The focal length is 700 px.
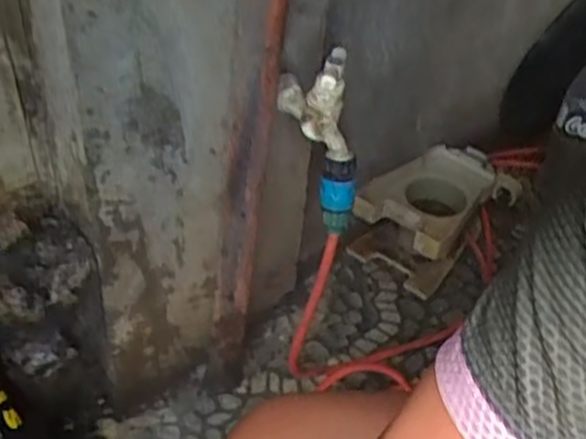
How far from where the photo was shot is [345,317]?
101.4 centimetres

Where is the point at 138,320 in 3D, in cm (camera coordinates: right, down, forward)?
(-17.5, 11.5, 80.4)

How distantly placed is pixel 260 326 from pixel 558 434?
2.493 feet

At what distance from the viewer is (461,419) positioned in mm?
275

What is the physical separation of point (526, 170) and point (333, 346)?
61.6 centimetres

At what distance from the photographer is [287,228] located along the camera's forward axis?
0.908 m

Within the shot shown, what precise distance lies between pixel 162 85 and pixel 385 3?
1.126 feet

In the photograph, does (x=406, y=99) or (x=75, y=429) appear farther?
(x=406, y=99)

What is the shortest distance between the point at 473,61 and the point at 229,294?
23.31 inches

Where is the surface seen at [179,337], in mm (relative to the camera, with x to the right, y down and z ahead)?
(-143, 149, 883)

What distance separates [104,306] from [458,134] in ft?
2.273

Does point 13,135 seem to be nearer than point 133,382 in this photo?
Yes

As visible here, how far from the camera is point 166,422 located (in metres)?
0.872

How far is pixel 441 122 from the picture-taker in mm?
1135

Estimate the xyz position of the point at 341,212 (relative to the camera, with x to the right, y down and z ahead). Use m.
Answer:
(0.047, -0.007, 0.662)

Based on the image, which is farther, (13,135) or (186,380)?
(186,380)

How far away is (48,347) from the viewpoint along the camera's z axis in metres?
0.705

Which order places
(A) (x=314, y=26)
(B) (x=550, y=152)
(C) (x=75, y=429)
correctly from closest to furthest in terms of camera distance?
(A) (x=314, y=26) → (C) (x=75, y=429) → (B) (x=550, y=152)

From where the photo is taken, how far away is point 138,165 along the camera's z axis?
2.249 feet

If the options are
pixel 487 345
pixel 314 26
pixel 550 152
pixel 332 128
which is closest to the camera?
pixel 487 345

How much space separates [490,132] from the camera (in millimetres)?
1242

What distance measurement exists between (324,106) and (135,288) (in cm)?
30.0

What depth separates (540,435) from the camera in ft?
0.834
